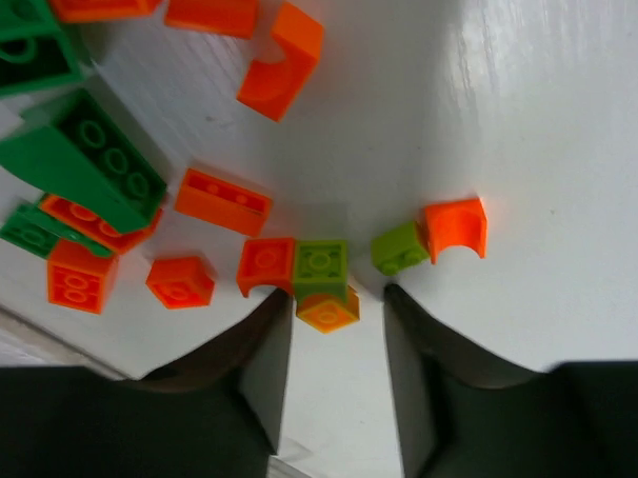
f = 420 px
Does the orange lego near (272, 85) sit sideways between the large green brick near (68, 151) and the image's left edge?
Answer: No.
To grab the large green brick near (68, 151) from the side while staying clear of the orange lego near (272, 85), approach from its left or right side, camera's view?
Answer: Left.
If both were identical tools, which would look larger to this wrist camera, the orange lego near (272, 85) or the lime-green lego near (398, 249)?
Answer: The orange lego.
